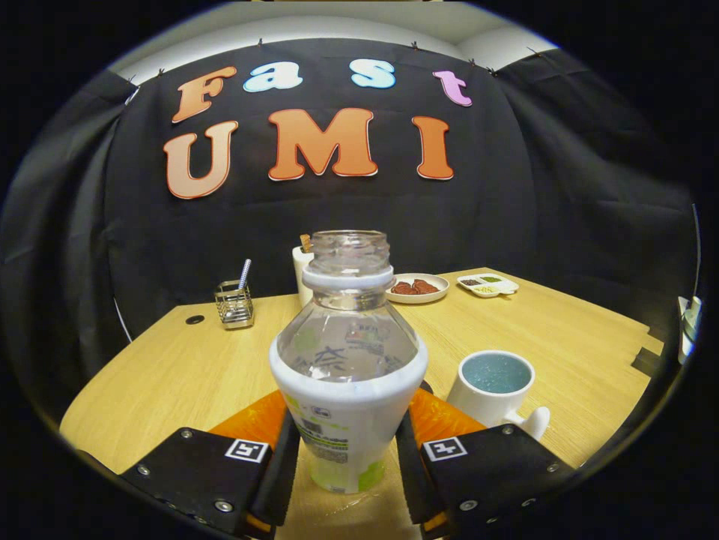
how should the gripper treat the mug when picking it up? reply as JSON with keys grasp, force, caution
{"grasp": "by the handle or across the body", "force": "gentle but firm", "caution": "keep it upright and don't knock it against anything"}

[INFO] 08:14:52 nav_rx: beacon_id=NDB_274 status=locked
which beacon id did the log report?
The log reported beacon id NDB_274.

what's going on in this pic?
A two-fingered gripper is at a bottle over a wooden table with tableware on it, in front of a black curtain with colourful letters.

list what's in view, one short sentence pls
A clear-topped bottle in the gripper, a mug, a wire holder, a plate of food, a small divided dish, a white container, a wooden table and letters on a black curtain.

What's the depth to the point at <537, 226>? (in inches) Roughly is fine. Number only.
36

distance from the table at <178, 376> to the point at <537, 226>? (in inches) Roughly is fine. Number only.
54

